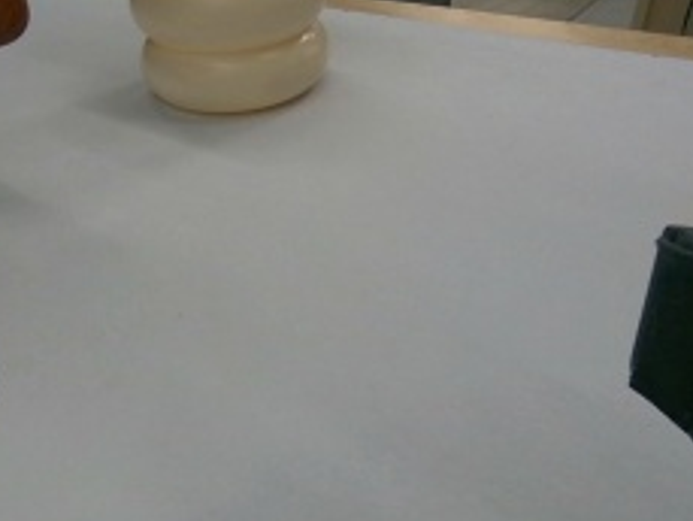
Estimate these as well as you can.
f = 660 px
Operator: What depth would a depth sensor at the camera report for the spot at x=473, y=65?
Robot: 38.8 cm
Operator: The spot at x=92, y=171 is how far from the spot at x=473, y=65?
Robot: 22.3 cm
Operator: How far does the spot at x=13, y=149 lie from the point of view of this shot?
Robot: 31.3 cm
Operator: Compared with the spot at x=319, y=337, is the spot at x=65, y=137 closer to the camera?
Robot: No
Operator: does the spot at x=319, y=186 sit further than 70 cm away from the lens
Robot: No
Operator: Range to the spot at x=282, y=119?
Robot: 33.3 cm
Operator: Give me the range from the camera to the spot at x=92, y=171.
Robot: 29.3 cm
